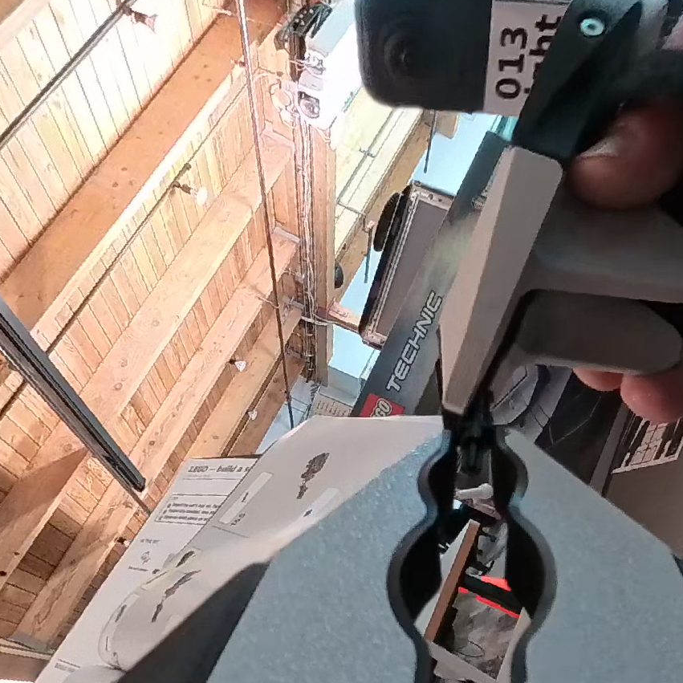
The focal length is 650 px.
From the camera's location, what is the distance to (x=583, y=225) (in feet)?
0.528

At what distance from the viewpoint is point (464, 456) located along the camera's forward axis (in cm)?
14.6

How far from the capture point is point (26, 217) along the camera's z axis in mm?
4187

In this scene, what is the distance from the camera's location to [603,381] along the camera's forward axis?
197 mm

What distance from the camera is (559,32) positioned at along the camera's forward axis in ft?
0.571
